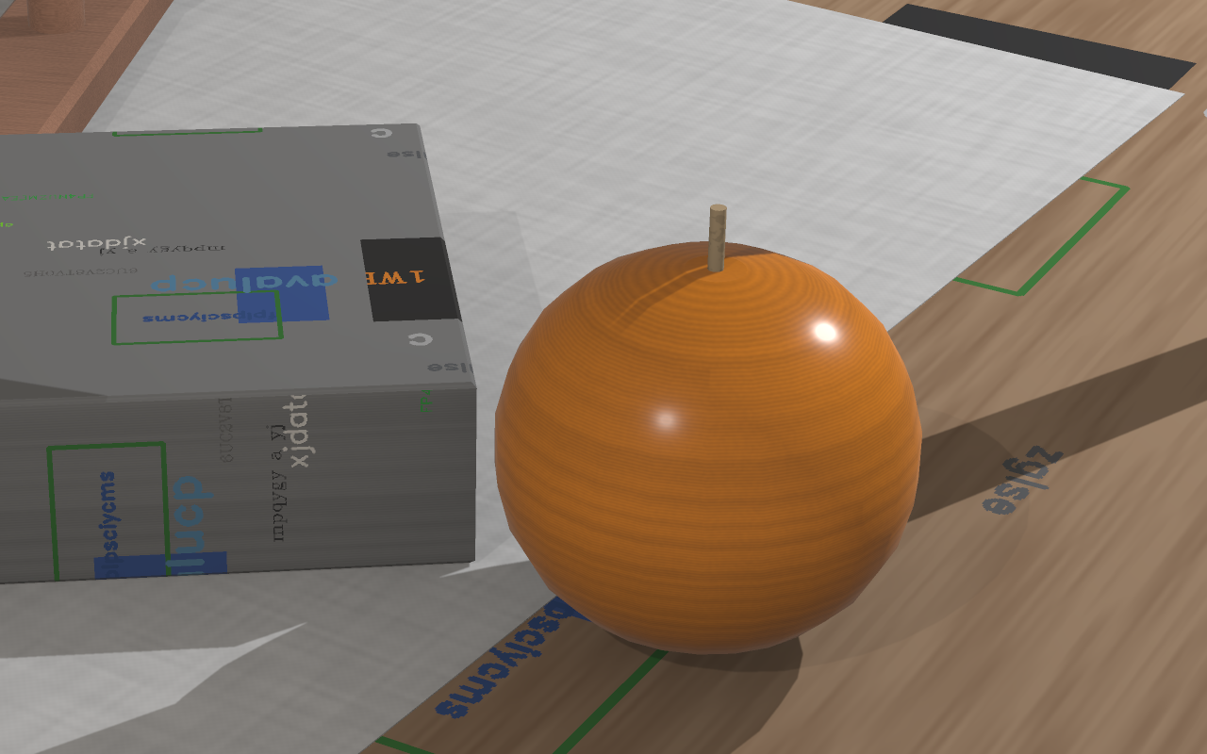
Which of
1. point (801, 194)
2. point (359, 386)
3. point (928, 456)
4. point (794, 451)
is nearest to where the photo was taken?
point (794, 451)

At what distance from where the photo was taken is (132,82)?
70.1 cm

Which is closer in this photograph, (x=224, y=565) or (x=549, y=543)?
(x=549, y=543)

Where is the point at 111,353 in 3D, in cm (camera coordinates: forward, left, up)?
(50.8, 7.9, 0.4)

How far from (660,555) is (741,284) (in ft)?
0.142

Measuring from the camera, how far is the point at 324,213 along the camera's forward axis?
55.9 centimetres

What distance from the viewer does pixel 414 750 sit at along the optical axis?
1.541ft

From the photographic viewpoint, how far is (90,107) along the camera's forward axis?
675mm

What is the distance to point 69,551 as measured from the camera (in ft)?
1.661

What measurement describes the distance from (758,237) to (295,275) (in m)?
0.131

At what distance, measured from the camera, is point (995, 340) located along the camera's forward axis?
59.8cm

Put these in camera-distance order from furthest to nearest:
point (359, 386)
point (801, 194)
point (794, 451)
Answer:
point (801, 194) > point (359, 386) > point (794, 451)

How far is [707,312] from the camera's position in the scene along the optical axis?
0.468m

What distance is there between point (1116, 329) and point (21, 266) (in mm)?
209

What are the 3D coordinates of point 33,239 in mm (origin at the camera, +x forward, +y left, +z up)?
(546, 99, 24)

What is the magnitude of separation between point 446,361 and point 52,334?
65 mm

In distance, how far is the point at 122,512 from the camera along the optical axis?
50.4 centimetres

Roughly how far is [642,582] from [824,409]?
37mm

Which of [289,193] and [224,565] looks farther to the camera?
[289,193]

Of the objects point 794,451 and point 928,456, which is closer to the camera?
point 794,451

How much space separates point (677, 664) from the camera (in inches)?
19.40

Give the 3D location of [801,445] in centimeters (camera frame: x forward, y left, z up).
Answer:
(46.1, -2.9, -1.0)

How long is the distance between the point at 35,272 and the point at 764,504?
0.146 meters
